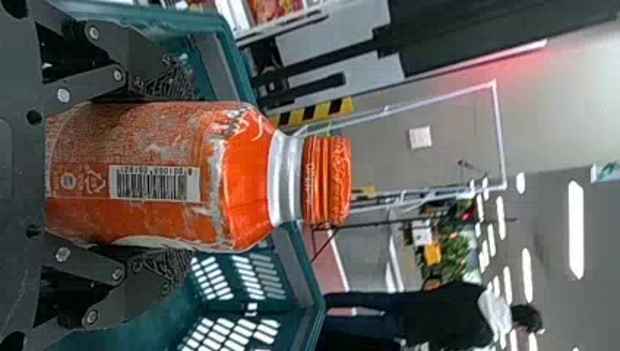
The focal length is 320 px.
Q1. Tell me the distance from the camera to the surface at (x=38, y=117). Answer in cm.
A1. 8.8 cm

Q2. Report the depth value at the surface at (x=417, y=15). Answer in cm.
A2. 112.2 cm

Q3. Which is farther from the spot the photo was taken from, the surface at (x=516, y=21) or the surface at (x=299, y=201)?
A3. the surface at (x=516, y=21)

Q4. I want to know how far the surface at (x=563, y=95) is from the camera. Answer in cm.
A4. 169.6 cm

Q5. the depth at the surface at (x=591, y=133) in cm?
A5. 173.1 cm

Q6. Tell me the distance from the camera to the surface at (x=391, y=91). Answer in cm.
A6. 196.8 cm

